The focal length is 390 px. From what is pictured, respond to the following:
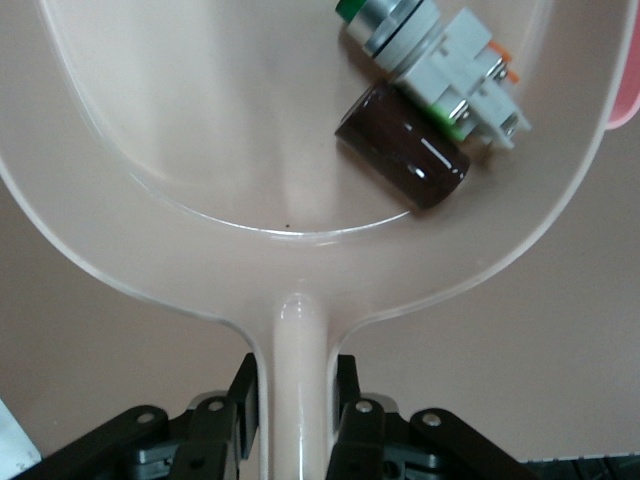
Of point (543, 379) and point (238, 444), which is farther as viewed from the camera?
point (543, 379)

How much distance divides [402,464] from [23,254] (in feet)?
1.29

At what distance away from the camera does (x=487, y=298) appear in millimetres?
405

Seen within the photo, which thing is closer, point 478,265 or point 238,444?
point 238,444

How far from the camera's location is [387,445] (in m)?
0.11

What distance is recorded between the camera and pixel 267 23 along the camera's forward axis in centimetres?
16.6

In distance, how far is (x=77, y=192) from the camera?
0.15 meters

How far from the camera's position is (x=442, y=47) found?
16.1 centimetres

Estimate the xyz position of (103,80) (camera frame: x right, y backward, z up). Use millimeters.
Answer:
(-97, -170, 73)

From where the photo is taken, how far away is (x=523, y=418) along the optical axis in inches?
20.15

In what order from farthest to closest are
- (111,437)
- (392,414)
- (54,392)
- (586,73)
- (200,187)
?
(54,392) > (200,187) > (586,73) > (392,414) > (111,437)

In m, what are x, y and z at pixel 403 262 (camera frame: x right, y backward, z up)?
(0.036, -0.171, -0.008)

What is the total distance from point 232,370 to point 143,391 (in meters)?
0.11

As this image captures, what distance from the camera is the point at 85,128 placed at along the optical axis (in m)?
0.17

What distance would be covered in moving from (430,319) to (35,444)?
0.53 meters

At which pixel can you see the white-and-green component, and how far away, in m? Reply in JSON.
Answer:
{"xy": [440, 60], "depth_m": 0.162}

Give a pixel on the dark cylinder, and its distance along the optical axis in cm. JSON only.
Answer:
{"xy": [405, 160], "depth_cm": 17.3}

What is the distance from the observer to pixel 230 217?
0.623 feet

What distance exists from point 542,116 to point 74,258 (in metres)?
0.19
